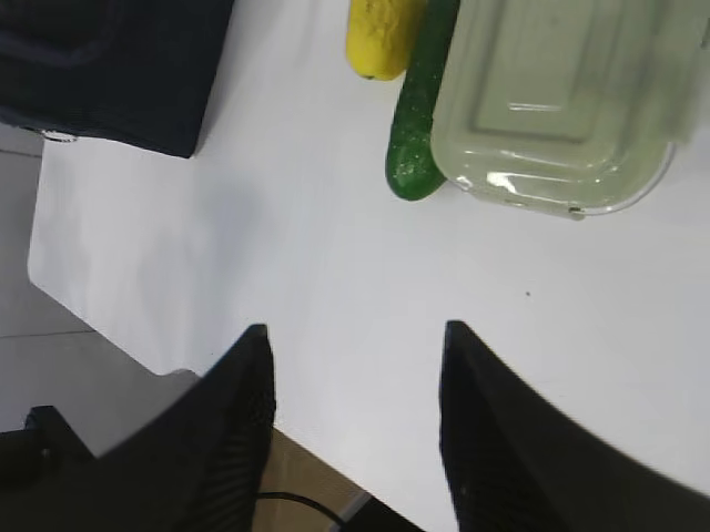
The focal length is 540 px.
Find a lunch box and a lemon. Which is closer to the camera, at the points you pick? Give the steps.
Lunch box: pixel (555, 100), depth: about 21.8 cm
Lemon: pixel (379, 37), depth: about 31.0 cm
Compare the depths: 21.8 < 31.0
Closer: lunch box
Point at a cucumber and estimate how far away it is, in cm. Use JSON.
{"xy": [421, 116], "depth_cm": 28.9}
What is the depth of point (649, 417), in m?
0.241
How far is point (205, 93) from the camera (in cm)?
48.6
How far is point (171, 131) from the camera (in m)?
0.478
